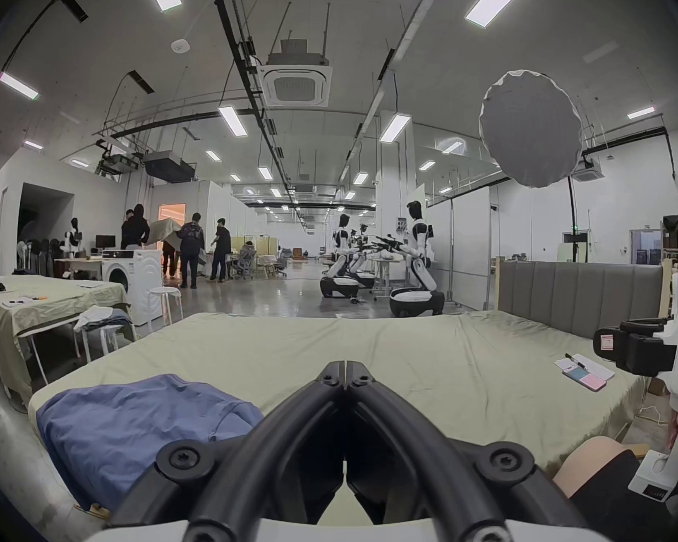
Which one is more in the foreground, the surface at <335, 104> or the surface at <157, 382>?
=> The surface at <157, 382>.
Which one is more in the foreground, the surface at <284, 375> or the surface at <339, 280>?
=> The surface at <284, 375>.
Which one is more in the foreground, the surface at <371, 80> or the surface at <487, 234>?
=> The surface at <487, 234>.
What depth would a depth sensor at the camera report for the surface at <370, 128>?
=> 6.75 metres.
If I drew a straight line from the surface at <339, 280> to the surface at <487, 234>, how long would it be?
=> 2.68 metres.
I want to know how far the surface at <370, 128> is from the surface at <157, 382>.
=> 8.17 metres.
